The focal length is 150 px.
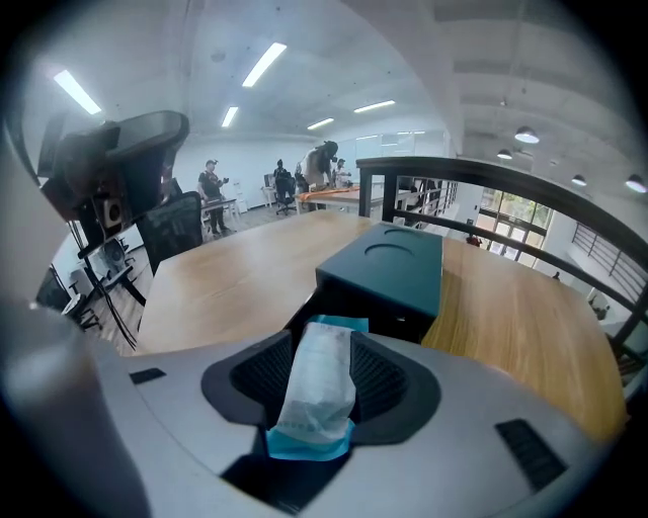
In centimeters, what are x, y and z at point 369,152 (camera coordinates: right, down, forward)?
(167.4, -389.9, 479.4)

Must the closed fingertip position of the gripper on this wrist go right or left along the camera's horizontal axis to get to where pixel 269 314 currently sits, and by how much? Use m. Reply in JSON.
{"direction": "left", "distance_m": 0.079}

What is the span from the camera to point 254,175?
17.397 ft

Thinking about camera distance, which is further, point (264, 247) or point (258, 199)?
point (258, 199)

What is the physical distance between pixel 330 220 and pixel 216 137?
6425 millimetres

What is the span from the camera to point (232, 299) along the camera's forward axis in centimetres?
26.3

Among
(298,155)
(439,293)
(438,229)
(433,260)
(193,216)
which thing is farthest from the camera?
(298,155)

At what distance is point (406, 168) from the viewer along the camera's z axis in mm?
540

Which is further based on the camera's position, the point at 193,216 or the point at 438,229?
the point at 438,229

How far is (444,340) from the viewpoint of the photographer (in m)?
0.166

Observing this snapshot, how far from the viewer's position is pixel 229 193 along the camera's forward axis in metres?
5.021

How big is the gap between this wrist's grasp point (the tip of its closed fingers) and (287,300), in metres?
0.163

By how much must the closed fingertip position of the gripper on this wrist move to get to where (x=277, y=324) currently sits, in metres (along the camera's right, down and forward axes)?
(-0.061, 0.045, 0.109)

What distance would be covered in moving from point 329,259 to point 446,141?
5.595 metres

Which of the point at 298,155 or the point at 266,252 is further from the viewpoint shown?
the point at 298,155

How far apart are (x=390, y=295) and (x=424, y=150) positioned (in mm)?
5830

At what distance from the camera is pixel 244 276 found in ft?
1.078

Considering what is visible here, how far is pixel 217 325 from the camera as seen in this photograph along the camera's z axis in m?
0.211

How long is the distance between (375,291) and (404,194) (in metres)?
1.741

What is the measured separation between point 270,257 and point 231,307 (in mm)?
180

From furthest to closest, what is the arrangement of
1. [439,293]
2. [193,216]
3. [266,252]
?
[193,216], [266,252], [439,293]

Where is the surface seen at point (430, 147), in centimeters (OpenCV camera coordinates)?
(331.7, -345.6, 351.2)

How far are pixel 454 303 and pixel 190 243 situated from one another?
4.392 ft

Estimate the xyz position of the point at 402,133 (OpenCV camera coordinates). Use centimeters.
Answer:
(257.6, -410.3, 380.9)

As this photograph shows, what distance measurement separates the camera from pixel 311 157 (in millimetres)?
1696

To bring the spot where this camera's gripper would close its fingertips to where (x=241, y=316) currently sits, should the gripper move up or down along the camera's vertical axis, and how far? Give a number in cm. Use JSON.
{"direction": "down", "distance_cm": 4.2}

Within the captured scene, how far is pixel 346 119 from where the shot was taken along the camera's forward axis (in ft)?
15.194
